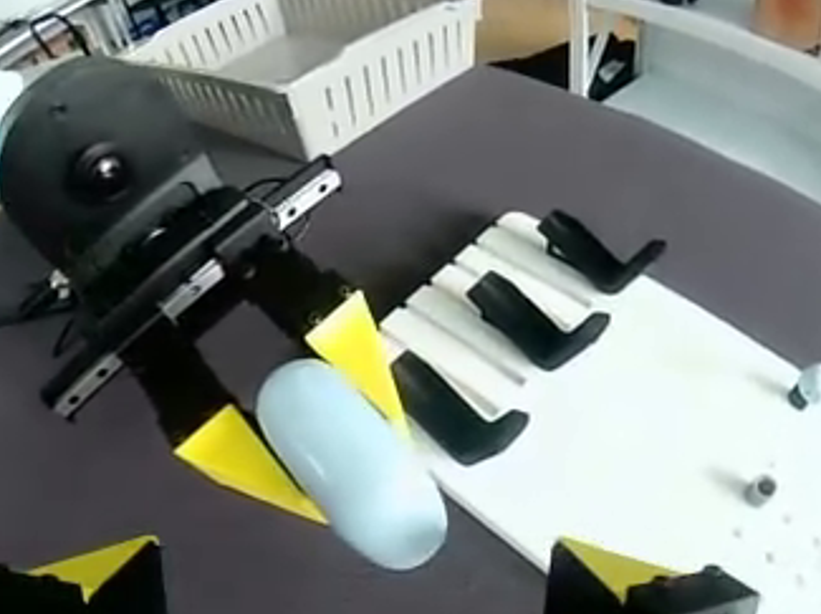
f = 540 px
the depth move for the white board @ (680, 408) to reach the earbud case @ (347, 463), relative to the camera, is closer
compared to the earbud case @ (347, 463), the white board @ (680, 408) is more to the right in this shot.
